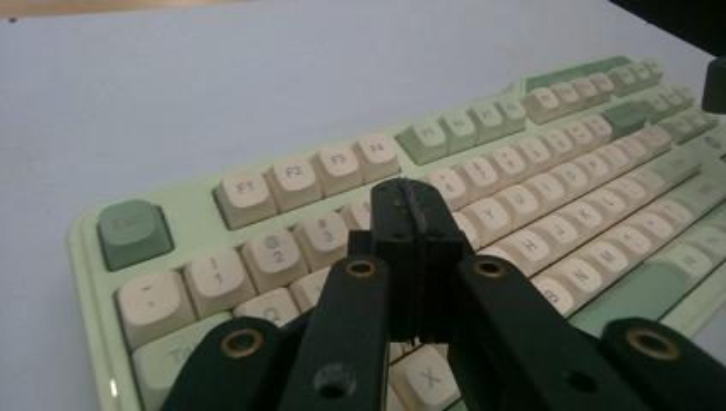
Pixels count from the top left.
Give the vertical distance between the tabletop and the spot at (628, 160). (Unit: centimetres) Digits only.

2.9

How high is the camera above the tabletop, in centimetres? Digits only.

14.1

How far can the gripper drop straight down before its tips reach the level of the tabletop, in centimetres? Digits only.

5.7

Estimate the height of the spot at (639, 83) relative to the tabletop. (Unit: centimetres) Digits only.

3.5

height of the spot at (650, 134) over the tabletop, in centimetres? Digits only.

3.2

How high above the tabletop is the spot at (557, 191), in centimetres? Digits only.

3.2

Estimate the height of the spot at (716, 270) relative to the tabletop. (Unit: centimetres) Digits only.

2.4

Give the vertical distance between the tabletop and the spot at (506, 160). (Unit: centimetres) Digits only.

3.6

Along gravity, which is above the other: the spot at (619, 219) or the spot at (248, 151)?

spot at (619, 219)

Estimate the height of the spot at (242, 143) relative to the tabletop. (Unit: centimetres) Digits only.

0.0

